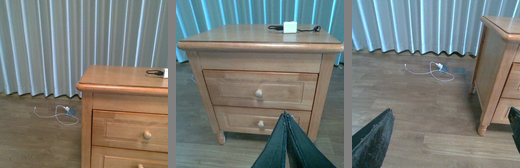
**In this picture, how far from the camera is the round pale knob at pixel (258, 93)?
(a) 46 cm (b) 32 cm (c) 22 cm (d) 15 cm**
a

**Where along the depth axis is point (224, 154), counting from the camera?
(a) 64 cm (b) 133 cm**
a

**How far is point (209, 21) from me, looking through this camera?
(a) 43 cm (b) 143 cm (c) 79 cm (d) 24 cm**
b

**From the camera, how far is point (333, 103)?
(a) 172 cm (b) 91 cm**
b

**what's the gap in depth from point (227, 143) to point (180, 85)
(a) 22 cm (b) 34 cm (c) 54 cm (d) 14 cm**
c

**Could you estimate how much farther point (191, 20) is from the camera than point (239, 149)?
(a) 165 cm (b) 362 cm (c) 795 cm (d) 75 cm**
d

